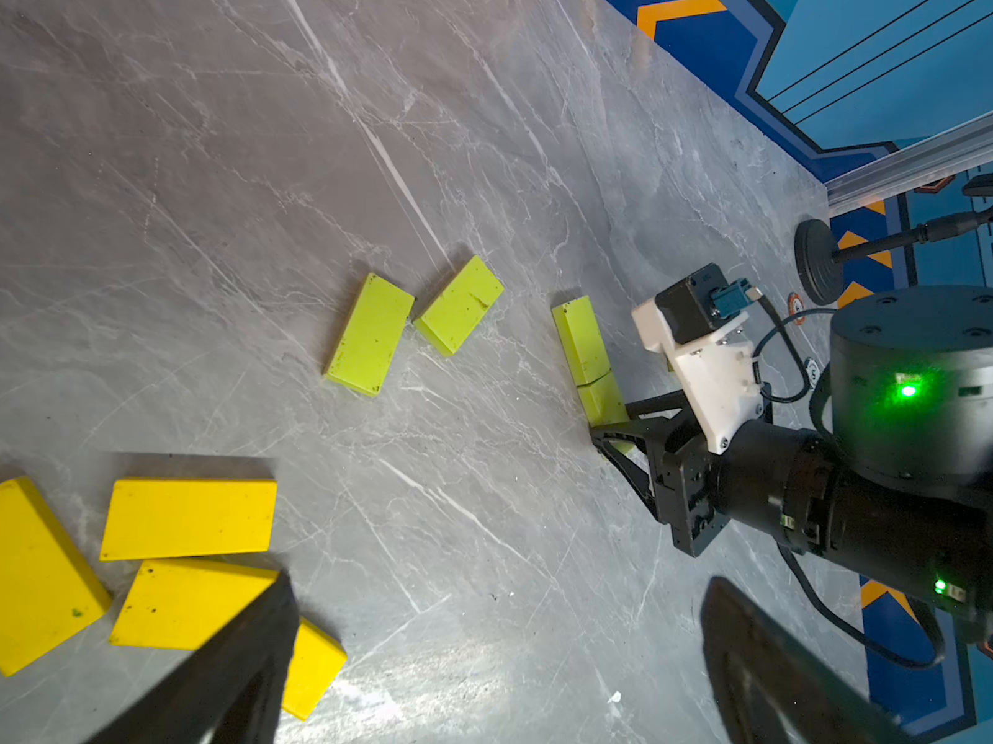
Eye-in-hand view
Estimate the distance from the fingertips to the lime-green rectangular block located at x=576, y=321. 0.243 m
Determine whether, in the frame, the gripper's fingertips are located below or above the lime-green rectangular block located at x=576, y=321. below
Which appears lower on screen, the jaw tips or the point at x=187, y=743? the point at x=187, y=743
